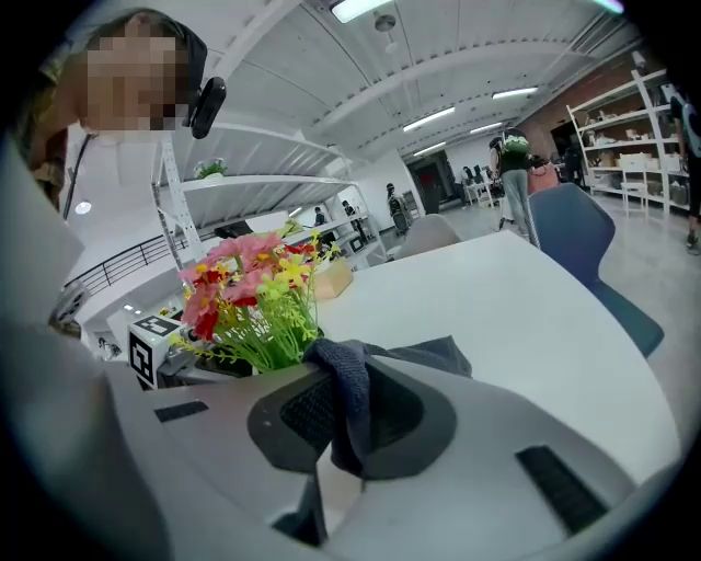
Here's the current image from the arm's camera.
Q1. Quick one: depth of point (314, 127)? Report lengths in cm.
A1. ~234.5 cm

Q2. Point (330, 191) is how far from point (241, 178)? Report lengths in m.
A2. ~1.296 m

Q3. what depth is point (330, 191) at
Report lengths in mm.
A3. ~1889 mm

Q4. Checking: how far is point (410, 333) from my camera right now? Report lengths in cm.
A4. ~23.9 cm

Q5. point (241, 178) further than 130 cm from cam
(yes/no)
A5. No

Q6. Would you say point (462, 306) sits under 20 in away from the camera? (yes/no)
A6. Yes

